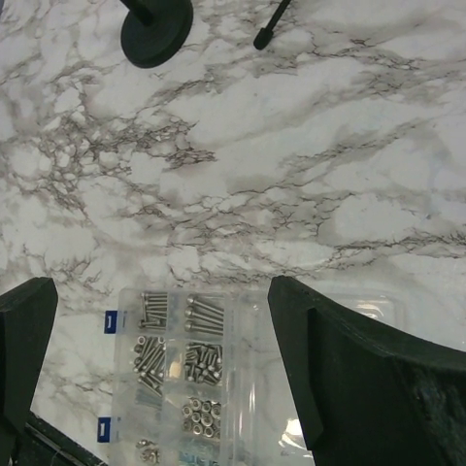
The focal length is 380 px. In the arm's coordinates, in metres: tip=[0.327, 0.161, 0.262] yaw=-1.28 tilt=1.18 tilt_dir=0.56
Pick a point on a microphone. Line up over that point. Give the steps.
Microphone: at (156, 28)
Where the gripper would land: (311, 306)
Gap right in the picture ~ -0.157 m
Gap up in the picture ~ 0.357 m
Picture right, in the arm's axes = (cos(yaw), sin(yaw)) = (cos(-1.28), sin(-1.28)) = (0.287, -0.958)
Picture up, in the arm's axes = (-sin(yaw), cos(yaw)) = (0.958, 0.287)
Move = gap right * picture right + gap up * picture up = -0.157 * (0.287, -0.958) + 0.357 * (0.958, 0.287) = (0.297, 0.253) m
New position = tip + move = (0.327, 0.161) + (0.297, 0.253) = (0.624, 0.414) m
Length of the move = sqrt(0.297**2 + 0.253**2) = 0.390 m
Already lined up (within 0.02 m)? 0.390 >= 0.02, so no
